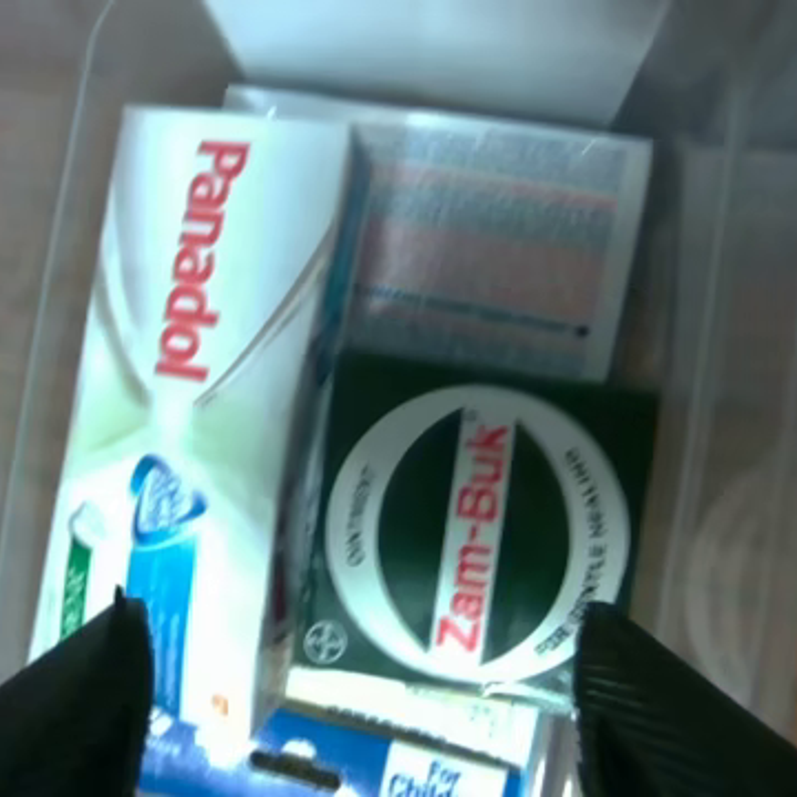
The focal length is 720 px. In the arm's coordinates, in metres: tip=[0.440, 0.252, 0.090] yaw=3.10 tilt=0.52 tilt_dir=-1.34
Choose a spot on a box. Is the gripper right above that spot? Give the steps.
Box: at (731, 78)
Going straight down, the gripper lands at: (395, 597)
Gap right in the picture ≈ 0.081 m
Gap up in the picture ≈ 0.122 m
Picture right, in the arm's axes = (cos(yaw), sin(yaw)) = (cos(3.10), sin(3.10)) = (-0.999, 0.042)
Picture up, in the arm's axes = (-sin(yaw), cos(yaw)) = (-0.042, -0.999)
Move = gap right * picture right + gap up * picture up = 0.081 * (-0.999, 0.042) + 0.122 * (-0.042, -0.999) = (-0.086, -0.118) m
New position = tip + move = (0.440, 0.252) + (-0.086, -0.118) = (0.354, 0.134) m
Length of the move = sqrt((-0.086)^2 + (-0.118)^2) = 0.146 m
Lined up (within 0.02 m)? 0.146 >= 0.02, so no
